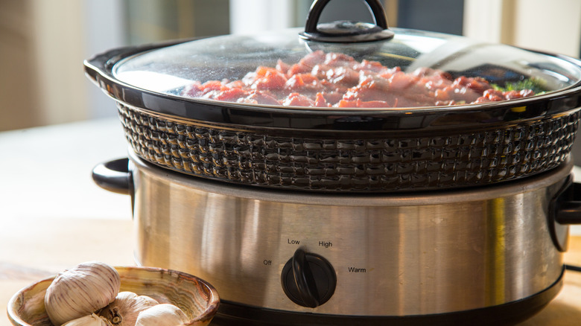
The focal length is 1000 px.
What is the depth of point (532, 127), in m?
0.589
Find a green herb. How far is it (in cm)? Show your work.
Position in the image: (524, 85)
Endpoints: (492, 86), (544, 85)
Size in pixels = √((544 − 492)² + (86 − 85)²) = 52 px
Physical size ≈ 3.4 cm
Distance from the camera = focal length × physical size / size in pixels = 1000 × 3.4 / 52 = 65.4 cm
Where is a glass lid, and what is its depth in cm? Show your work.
Position in the image: (347, 71)
Endpoints: (112, 71), (578, 71)
Size in pixels = 578 − 112 = 466 px
Physical size ≈ 30.5 cm
Distance from the camera = focal length × physical size / size in pixels = 1000 × 30.5 / 466 = 65.5 cm
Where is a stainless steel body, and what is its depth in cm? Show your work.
Position in the image: (354, 243)
Endpoints: (137, 231), (560, 254)
Size in pixels = √((560 − 137)² + (254 − 231)²) = 424 px
Physical size ≈ 25.8 cm
Distance from the camera = focal length × physical size / size in pixels = 1000 × 25.8 / 424 = 60.8 cm
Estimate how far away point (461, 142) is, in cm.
57.1
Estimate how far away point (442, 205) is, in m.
0.590
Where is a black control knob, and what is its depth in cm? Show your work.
Position in the image: (308, 279)
Endpoints: (292, 257), (325, 301)
Size in pixels = √((325 − 292)² + (301 − 257)²) = 55 px
Physical size ≈ 3.3 cm
Distance from the camera = focal length × physical size / size in pixels = 1000 × 3.3 / 55 = 60.0 cm
